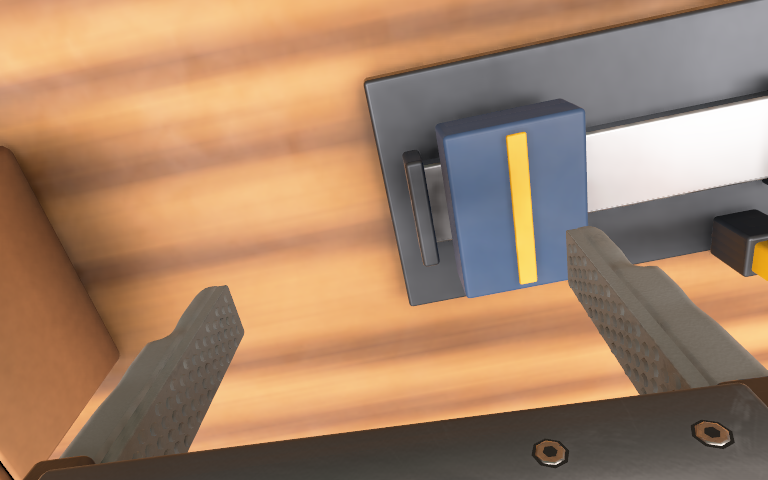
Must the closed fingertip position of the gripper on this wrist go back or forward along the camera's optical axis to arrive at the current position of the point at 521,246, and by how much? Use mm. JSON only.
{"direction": "forward", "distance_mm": 47}

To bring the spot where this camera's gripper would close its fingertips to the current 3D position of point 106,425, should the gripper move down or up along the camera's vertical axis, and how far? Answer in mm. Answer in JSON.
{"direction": "down", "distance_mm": 26}

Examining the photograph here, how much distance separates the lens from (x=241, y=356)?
29.2 cm

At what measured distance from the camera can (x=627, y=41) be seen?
0.700 feet

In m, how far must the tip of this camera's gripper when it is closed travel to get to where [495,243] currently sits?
0.07

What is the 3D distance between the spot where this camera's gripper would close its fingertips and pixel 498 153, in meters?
0.07

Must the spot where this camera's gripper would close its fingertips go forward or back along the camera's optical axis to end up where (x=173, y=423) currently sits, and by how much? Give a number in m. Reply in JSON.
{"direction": "back", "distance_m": 0.043}

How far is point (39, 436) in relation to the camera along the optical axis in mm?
218

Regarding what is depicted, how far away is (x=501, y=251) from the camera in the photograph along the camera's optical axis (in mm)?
214

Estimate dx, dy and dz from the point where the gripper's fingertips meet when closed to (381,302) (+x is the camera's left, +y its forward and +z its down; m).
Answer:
(0.005, 0.116, 0.021)

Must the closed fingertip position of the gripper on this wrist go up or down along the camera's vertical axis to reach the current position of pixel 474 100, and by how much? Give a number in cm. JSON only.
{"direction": "up", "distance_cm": 7.7}

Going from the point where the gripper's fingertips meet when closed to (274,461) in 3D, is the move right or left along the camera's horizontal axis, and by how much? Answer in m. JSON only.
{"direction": "left", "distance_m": 0.020}

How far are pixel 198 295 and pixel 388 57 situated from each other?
135mm

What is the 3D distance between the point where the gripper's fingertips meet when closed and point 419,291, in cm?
10.0

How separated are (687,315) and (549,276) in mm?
115

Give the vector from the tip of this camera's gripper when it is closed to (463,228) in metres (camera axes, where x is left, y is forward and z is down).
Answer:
(-0.029, 0.044, -0.019)

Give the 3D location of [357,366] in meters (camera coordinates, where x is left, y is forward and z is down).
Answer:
(0.016, 0.298, 0.076)

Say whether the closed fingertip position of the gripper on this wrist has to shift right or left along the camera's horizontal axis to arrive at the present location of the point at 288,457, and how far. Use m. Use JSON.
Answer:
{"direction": "left", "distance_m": 0.018}

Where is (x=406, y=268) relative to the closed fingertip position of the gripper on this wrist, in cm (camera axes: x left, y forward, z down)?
(-0.8, 9.2, 0.0)

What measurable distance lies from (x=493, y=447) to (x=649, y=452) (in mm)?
20
